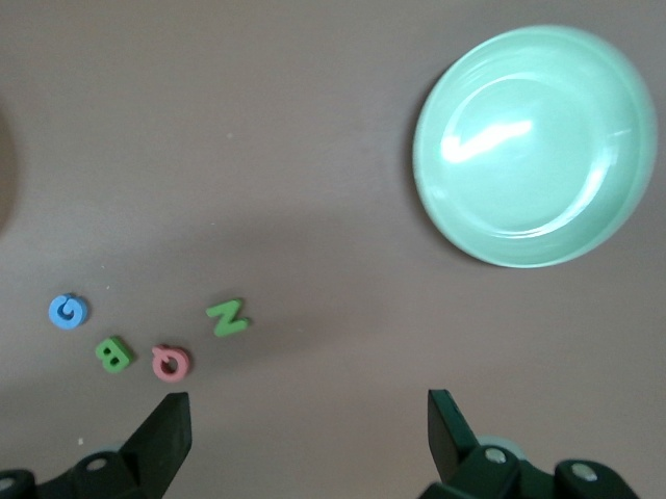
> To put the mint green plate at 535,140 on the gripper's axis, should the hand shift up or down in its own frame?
You'd move up.
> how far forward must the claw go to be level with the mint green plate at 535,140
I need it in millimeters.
Around 206 mm to go.
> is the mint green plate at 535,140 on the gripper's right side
Yes.
